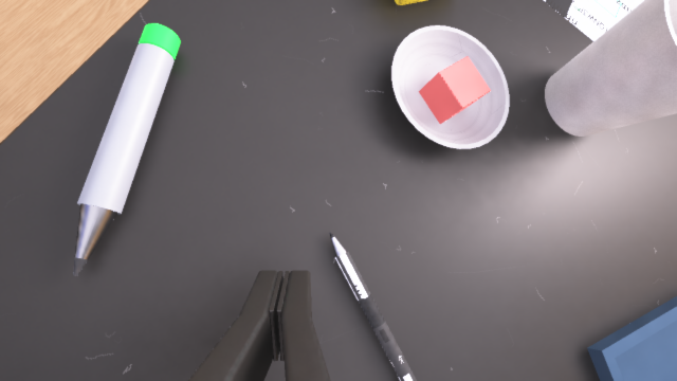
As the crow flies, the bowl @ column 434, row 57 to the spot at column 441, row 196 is 9.7cm.
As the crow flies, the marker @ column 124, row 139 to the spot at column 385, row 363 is 17.9cm.
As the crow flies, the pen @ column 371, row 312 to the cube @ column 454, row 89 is 13.9cm.
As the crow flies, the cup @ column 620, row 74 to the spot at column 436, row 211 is 13.6cm.
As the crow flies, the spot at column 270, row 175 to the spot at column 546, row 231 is 19.2cm.
